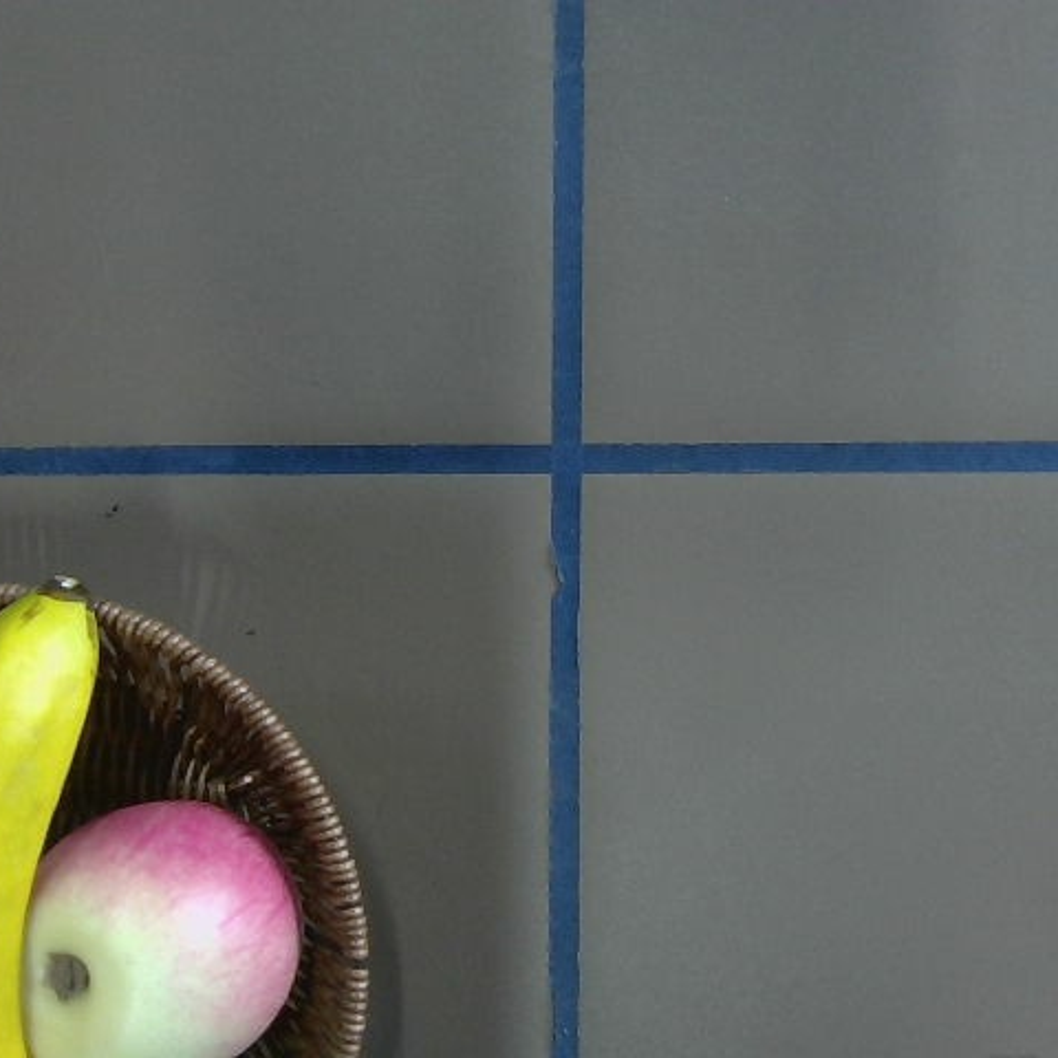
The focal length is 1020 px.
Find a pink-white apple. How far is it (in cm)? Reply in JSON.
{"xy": [162, 913], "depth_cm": 27.8}
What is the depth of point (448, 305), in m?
0.348
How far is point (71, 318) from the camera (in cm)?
35.8
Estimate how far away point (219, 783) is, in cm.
33.4
